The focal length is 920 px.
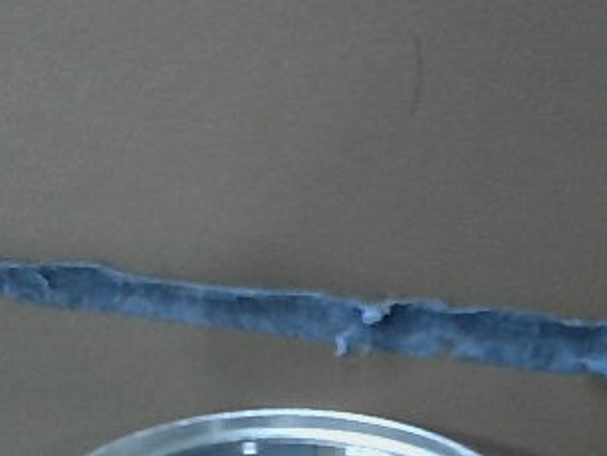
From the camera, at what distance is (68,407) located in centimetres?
16.6

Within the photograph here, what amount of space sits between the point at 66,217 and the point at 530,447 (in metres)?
0.088

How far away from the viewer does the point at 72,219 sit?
0.517ft

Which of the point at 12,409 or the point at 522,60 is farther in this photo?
the point at 12,409

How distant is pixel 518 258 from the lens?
0.502ft

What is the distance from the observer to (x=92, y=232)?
15.8cm

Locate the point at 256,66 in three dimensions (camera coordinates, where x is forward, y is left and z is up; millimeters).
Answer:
(149, 8, 26)

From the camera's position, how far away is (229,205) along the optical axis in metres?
0.155

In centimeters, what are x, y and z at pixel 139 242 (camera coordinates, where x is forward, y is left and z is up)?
(15.8, 2.8, -0.3)

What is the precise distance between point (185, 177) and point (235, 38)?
0.025 m

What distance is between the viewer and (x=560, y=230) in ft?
0.496

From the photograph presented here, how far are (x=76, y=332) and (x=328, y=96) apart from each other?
0.061 m

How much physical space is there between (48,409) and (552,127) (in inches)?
3.94

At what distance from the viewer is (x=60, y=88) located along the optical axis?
15.2 centimetres

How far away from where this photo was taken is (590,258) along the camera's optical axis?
152mm

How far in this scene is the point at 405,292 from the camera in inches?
6.13

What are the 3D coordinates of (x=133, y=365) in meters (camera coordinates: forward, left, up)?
(0.163, 0.030, -0.025)

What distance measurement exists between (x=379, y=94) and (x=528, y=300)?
0.042 m

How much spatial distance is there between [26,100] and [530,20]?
0.083 meters
